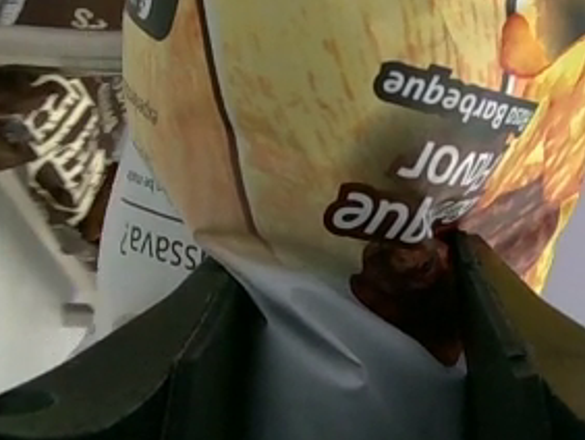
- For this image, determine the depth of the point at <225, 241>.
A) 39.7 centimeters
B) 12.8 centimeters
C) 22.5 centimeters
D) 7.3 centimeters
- B)
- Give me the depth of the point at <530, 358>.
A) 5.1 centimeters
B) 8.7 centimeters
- B)
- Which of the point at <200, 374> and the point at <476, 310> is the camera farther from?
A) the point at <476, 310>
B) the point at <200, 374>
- A)
